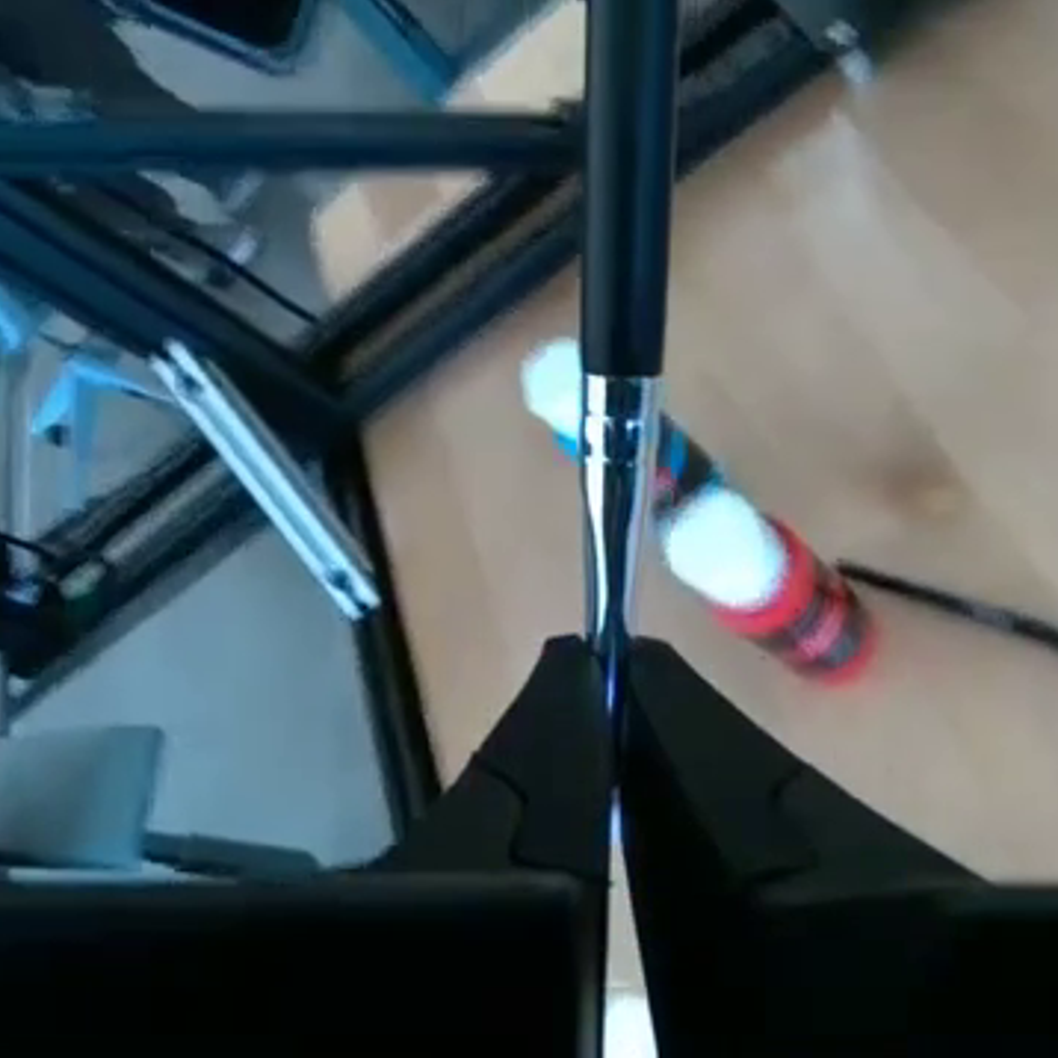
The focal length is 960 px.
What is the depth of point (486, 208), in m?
0.497
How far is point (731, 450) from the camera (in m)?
0.382
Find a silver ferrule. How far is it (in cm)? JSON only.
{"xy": [619, 397], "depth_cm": 9.0}
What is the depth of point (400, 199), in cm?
57.5
